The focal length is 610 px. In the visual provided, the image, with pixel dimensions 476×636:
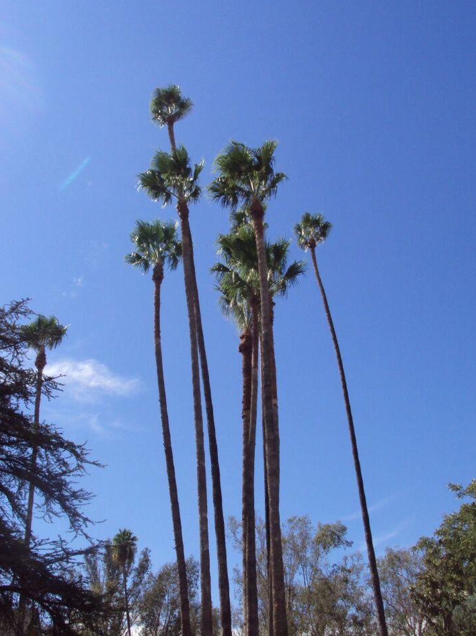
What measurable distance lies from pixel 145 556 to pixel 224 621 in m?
24.4

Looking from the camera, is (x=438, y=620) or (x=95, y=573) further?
(x=95, y=573)

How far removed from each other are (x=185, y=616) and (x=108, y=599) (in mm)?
7839

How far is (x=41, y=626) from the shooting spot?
11024 millimetres

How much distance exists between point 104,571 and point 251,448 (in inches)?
890

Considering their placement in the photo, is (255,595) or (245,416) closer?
(255,595)

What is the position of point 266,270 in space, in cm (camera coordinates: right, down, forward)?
(86, -142, 1833)

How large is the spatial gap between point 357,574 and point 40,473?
29.3 meters

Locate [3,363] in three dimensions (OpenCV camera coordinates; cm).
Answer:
(-467, 89, 1212)

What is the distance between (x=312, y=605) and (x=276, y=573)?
21.6 meters

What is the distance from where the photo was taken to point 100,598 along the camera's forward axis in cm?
1108

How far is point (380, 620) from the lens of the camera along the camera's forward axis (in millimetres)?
21217

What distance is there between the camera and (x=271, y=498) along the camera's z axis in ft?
49.1

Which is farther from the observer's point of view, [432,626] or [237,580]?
[237,580]

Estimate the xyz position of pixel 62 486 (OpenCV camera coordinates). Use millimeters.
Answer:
(-3328, 3192, 11522)

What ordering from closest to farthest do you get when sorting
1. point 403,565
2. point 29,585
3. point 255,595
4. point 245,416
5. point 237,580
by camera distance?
point 29,585 → point 255,595 → point 245,416 → point 237,580 → point 403,565

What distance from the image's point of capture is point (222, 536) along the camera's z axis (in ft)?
64.0

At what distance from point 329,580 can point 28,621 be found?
83.6 ft

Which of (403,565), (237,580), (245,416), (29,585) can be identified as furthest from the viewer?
(403,565)

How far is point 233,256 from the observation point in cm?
2383

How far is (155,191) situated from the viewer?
79.8 feet

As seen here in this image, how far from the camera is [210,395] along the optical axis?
2164 cm

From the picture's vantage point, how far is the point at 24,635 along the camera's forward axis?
1066 centimetres
